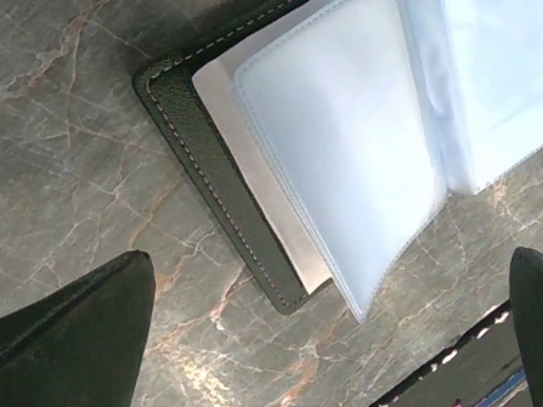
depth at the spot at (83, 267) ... 0.185 m
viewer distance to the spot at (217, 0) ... 0.160 m
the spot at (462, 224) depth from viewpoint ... 0.250 m
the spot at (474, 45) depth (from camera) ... 0.186 m
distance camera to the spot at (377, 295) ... 0.250 m
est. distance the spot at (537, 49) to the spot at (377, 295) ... 0.113 m
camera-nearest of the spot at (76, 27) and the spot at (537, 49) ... the spot at (76, 27)
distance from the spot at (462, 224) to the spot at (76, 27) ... 0.167 m
